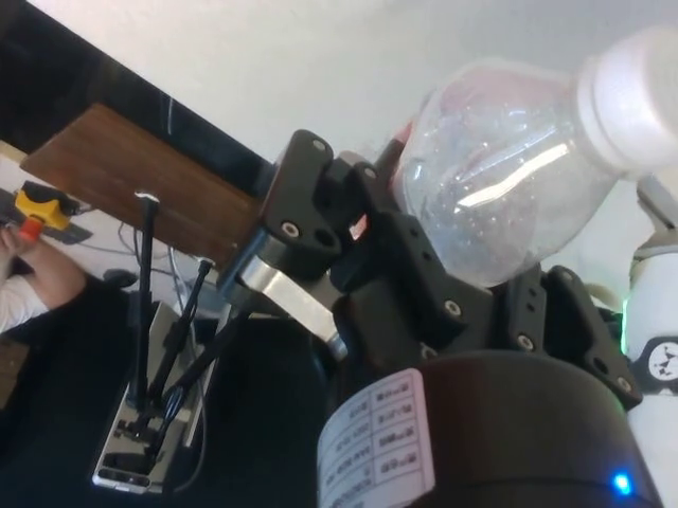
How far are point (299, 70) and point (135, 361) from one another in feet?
2.196

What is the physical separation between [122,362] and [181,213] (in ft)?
6.849

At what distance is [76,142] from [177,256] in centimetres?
43.5

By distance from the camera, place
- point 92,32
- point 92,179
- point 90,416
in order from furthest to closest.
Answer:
point 90,416 → point 92,179 → point 92,32

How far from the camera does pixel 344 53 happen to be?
53.9 cm

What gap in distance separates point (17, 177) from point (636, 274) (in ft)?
3.635

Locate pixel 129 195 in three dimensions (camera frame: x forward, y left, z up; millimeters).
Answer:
(1091, 355, 119)

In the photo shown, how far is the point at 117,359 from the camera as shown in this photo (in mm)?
2998

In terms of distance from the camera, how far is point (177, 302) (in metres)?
1.623

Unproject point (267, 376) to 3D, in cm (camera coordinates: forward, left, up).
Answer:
(164.1, 18.7, -28.2)

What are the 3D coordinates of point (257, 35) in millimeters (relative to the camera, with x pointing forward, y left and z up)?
(550, 70, 196)

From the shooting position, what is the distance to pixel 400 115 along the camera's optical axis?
59.6cm

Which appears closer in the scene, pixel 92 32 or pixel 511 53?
pixel 511 53

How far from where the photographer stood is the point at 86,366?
10.071 feet

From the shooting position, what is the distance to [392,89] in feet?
1.849

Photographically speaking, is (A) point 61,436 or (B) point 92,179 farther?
(A) point 61,436

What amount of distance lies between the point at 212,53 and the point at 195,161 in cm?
34.6

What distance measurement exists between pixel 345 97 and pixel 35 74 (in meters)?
0.567

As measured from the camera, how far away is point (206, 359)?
3.532 feet

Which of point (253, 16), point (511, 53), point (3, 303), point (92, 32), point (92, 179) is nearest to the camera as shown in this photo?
point (511, 53)

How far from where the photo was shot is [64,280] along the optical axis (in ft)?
5.703

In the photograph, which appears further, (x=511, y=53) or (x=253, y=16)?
(x=253, y=16)

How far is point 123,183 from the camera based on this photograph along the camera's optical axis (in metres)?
1.054
